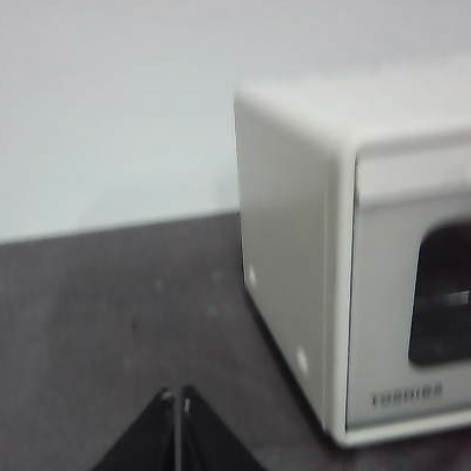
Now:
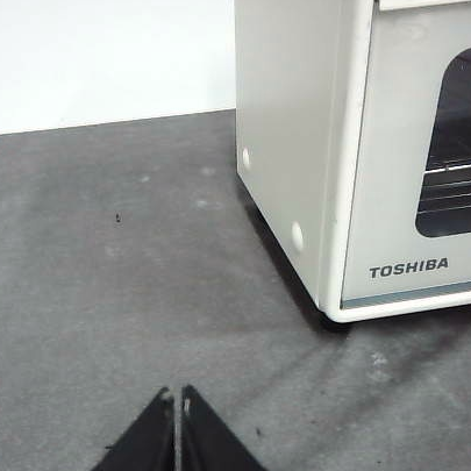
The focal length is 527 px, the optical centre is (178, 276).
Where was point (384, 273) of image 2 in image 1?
[383, 400]
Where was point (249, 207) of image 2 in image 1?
[257, 317]
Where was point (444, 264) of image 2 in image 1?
[439, 391]
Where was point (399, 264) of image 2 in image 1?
[397, 392]
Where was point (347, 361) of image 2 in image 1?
out of view
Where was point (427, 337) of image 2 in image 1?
[429, 455]
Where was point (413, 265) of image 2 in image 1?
[410, 393]
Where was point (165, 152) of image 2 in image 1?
[176, 257]
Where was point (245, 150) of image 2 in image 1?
[252, 270]
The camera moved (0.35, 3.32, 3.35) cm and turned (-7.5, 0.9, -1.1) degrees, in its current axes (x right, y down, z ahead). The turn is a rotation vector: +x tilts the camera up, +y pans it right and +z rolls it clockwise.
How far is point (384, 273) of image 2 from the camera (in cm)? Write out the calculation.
Match in image 1: (383, 400)
Lens distortion: small
Without the rotation = (383, 400) rotated by (7.5, -0.9, 1.1) degrees = (367, 332)
Disparity in y = 332 - 273 = 59 px
Pixels from centre = 332 - 276 = 56 px
Depth = (focal length × move down - pixels from centre × move ahead) / disparity = (527 × 3.32 - 56 × 3.35) / 59 = (1749.64 - 187.6) / 59 = 1562.04 / 59 = 26.5 cm
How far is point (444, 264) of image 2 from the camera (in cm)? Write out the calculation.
Match in image 1: (439, 391)
Lens distortion: small
Without the rotation = (439, 391) rotated by (7.5, -0.9, 1.1) degrees = (422, 324)
Disparity in y = 324 - 264 = 60 px
Pixels from centre = 324 - 276 = 48 px
Depth = (focal length × move down - pixels from centre × move ahead) / disparity = (527 × 3.32 - 48 × 3.35) / 60 = (1749.64 - 160.8) / 60 = 1588.84 / 60 = 26.5 cm
